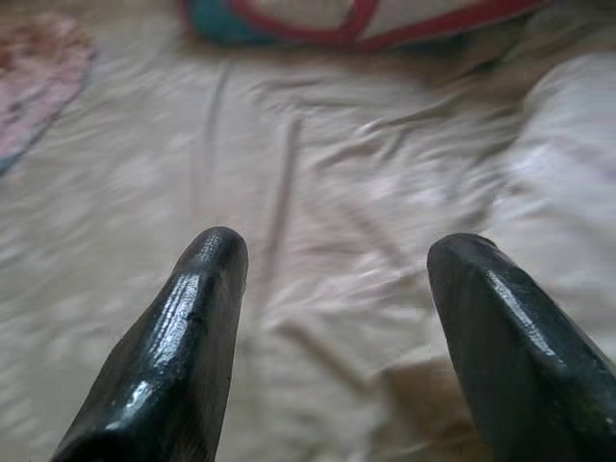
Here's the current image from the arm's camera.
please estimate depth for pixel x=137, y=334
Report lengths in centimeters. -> approximately 6.1 centimeters
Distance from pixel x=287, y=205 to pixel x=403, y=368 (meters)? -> approximately 0.257 meters
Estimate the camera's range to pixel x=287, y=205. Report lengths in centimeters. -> approximately 46.5 centimeters
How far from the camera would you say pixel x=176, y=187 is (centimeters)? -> approximately 50.8 centimeters
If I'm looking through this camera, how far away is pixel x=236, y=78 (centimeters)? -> approximately 69.4 centimeters
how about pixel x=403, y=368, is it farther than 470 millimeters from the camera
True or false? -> false
